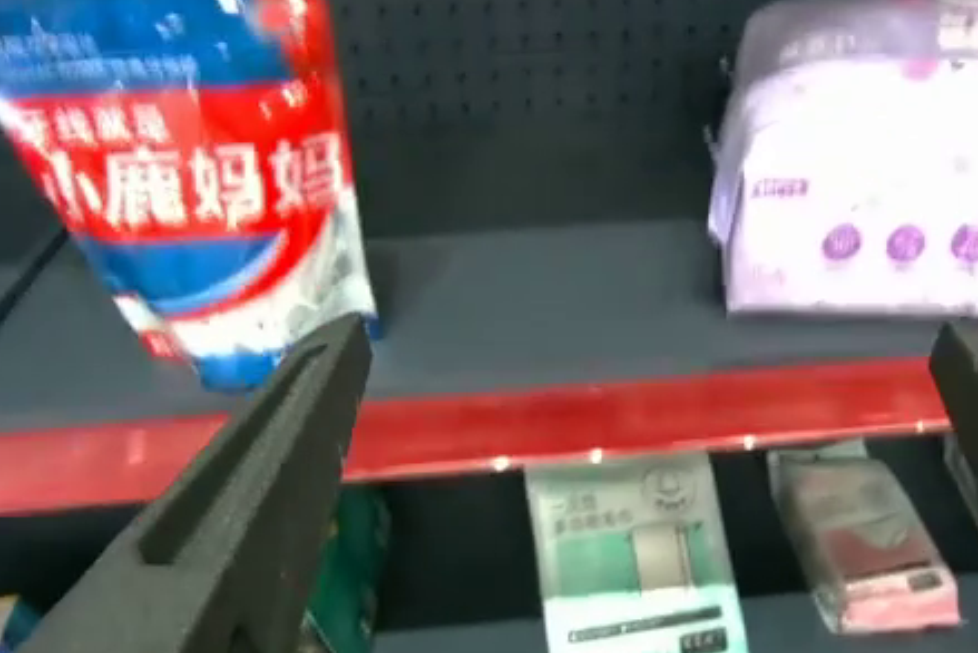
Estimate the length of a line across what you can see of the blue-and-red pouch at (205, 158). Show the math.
True size ≈ 13.2 cm
Edge pixels: (38, 184), (346, 137)
Size in pixels = √((346 − 38)² + (184 − 137)²) = 312 px
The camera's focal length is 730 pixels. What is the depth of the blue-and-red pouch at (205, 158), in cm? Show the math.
Depth = focal length × true size / size in pixels = 730 × 13.2 / 312 = 30.9 cm
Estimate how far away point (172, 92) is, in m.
0.29
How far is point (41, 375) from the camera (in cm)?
35.7
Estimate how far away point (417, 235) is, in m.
0.44
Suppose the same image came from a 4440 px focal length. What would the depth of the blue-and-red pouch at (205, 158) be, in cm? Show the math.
Depth = focal length × true size / size in pixels = 4440 × 13.2 / 312 = 187.8 cm
